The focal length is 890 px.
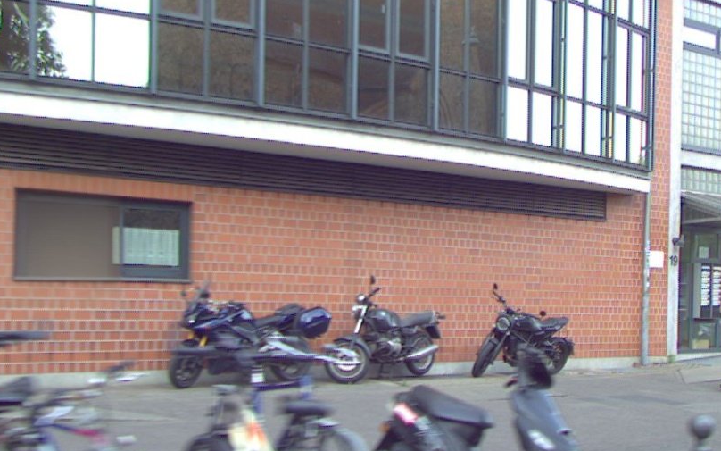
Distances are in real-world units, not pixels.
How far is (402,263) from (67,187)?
5.07m

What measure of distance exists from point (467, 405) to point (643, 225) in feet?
40.1

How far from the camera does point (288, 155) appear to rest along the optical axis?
12.5 m

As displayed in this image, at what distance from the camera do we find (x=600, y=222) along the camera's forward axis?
15.8m

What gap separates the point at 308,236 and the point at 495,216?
139 inches

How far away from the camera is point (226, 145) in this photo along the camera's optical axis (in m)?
12.2

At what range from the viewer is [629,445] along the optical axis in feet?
26.3

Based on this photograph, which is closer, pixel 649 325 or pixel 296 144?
pixel 296 144

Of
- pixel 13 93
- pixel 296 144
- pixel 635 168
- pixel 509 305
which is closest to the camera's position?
pixel 13 93

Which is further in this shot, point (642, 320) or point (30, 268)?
point (642, 320)

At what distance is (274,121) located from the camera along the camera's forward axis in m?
11.4

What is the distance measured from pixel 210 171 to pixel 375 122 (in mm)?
2313

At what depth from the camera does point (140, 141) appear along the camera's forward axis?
11.4 m

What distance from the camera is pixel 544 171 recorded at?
47.1ft

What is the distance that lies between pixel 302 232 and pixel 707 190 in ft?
29.5

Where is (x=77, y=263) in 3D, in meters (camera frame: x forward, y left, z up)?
(10.99, 3.53, -0.46)

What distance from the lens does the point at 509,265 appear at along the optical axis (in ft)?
48.1

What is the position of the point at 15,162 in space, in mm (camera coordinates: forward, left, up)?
(10476, 4058, 695)

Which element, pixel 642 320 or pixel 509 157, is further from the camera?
pixel 642 320

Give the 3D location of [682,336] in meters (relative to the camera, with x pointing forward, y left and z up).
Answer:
(20.61, -7.50, -2.49)

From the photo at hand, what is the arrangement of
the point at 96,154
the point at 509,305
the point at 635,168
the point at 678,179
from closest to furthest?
the point at 96,154 < the point at 509,305 < the point at 635,168 < the point at 678,179

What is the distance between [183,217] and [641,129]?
8.74 metres

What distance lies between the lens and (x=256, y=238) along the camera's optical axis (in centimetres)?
1218
